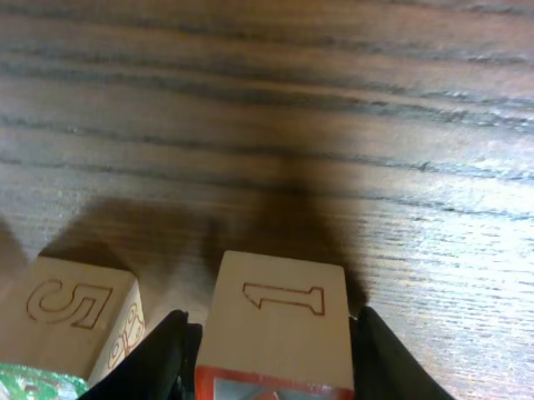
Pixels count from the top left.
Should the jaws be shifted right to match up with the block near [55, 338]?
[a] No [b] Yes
[a]
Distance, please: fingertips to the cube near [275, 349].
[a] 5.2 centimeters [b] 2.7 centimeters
[b]
